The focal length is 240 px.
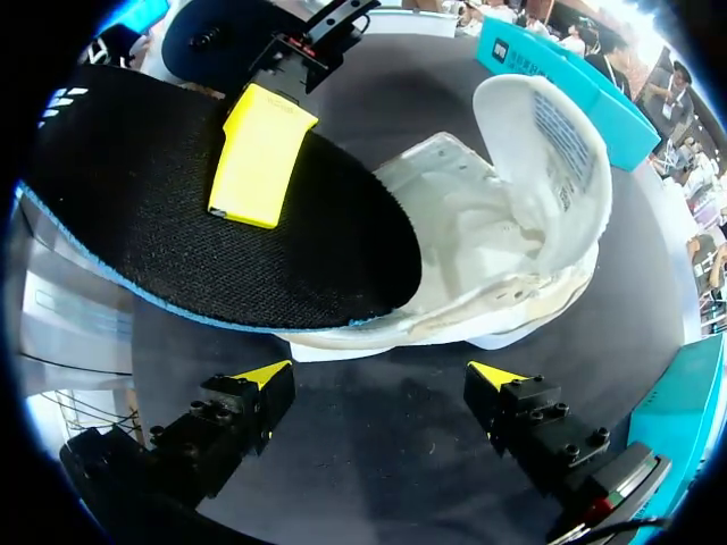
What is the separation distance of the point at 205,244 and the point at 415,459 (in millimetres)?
201

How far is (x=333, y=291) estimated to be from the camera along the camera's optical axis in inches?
2.92

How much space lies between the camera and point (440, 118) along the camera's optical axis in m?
0.26

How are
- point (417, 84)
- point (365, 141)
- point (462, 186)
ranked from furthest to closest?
1. point (417, 84)
2. point (365, 141)
3. point (462, 186)

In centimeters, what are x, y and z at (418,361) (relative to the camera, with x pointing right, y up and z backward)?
(3.0, -6.4, -17.8)

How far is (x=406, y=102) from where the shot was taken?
0.28 meters

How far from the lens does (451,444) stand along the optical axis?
156mm

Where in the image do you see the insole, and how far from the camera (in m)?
(193, 227), 0.044 m

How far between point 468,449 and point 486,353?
0.09 m

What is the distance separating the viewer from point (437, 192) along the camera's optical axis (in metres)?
0.13

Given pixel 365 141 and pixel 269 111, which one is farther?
pixel 365 141

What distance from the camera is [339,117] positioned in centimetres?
26.5

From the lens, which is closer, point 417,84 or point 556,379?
point 556,379

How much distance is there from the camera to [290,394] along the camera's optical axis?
0.10m

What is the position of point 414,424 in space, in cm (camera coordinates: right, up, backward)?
(2.7, -11.4, -16.2)

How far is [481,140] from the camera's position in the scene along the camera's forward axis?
252 millimetres

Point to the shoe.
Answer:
[500,251]

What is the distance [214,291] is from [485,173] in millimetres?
125

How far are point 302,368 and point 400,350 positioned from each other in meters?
0.08
